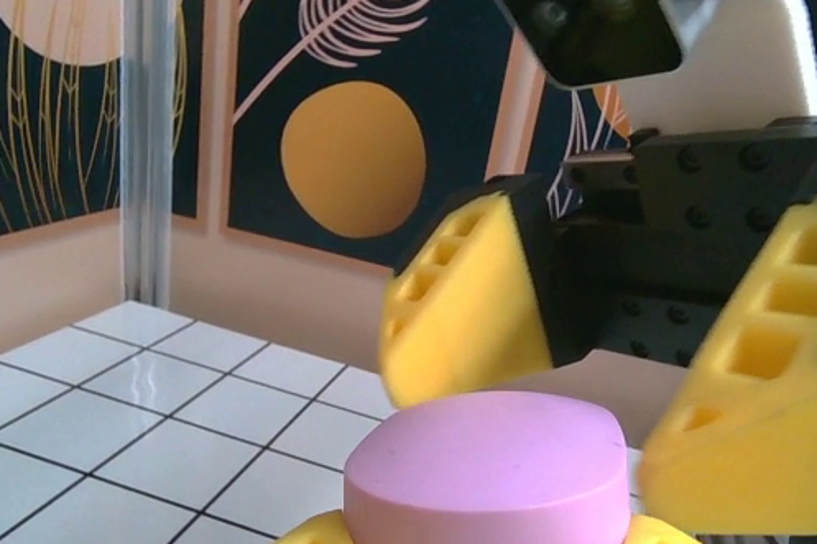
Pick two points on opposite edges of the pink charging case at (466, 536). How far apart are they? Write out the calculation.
Physical size ≈ 3.4 cm
Endpoints: (356, 543), (628, 526)
Size in pixels = √((628 - 356)² + (543 - 526)²) = 273 px
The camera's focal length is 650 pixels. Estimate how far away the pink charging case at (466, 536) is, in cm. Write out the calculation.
Depth = focal length × physical size / size in pixels = 650 × 3.4 / 273 = 8.1 cm
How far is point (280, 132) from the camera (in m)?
0.756
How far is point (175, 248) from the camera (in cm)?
83.5
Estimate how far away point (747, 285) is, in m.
0.117
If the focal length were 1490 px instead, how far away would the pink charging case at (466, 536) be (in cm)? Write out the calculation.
Depth = focal length × physical size / size in pixels = 1490 × 3.4 / 273 = 18.6 cm
